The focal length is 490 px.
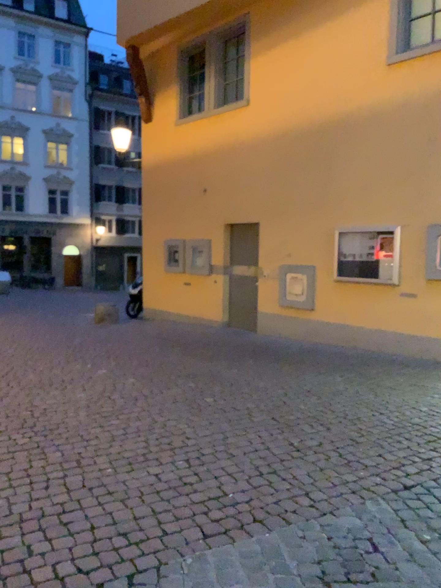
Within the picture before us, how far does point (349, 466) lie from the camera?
10.6ft

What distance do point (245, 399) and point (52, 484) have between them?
219cm

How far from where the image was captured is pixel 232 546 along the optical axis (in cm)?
233

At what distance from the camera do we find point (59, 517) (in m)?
2.56

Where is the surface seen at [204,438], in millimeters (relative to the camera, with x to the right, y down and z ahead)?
(-114, 1139, 3699)

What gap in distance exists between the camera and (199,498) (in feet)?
9.13

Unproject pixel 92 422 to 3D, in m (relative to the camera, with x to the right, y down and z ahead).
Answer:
(-1.03, 1.09, 3.95)

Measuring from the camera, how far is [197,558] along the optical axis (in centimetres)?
224

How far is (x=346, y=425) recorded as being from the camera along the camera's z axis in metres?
4.03

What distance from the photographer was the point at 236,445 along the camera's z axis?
3580mm

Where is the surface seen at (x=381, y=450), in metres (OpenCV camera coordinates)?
(1.16, 1.17, 3.52)

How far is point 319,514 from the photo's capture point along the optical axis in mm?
2629

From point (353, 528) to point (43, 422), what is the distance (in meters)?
2.54

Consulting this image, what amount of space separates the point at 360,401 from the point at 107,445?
7.94ft

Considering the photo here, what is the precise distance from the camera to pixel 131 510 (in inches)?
104
